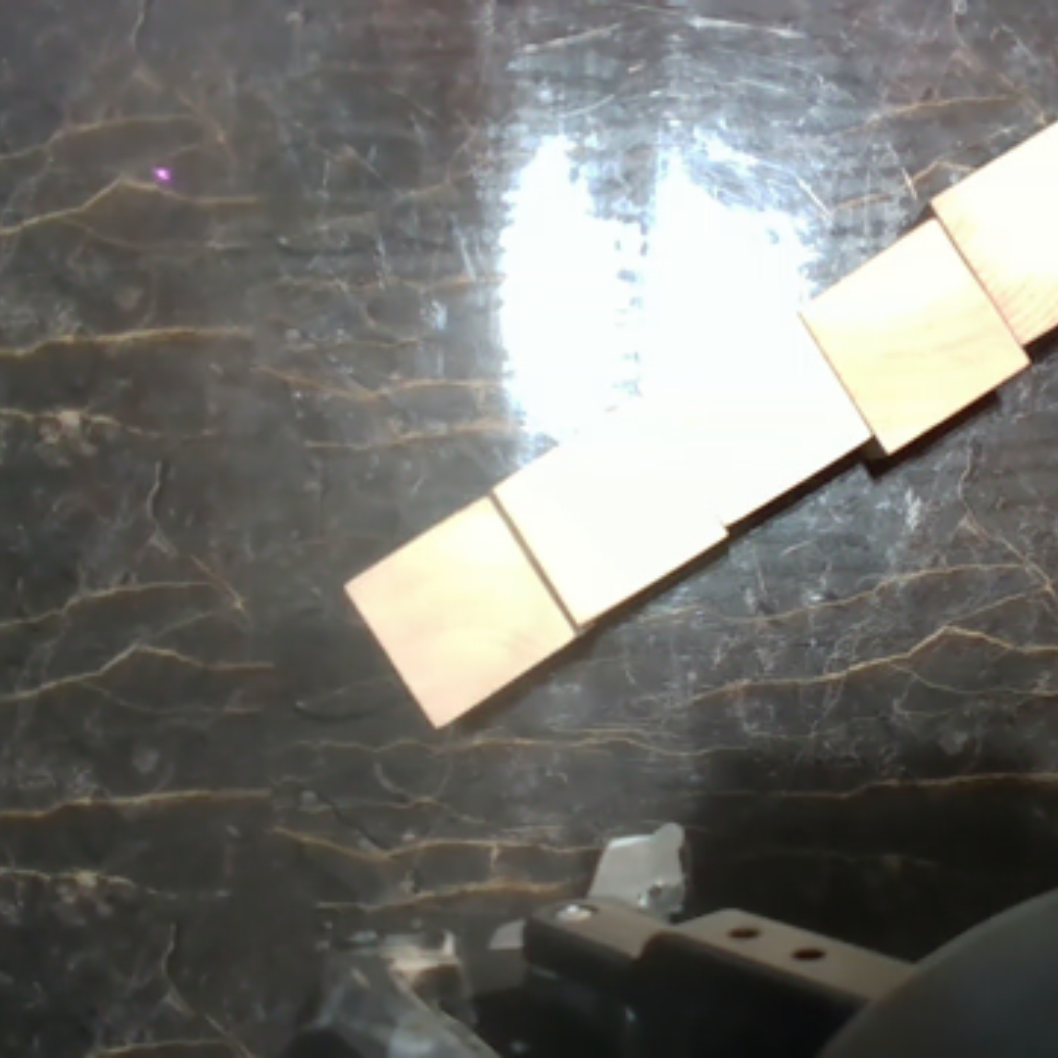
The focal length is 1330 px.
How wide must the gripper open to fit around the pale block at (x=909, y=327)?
46 mm
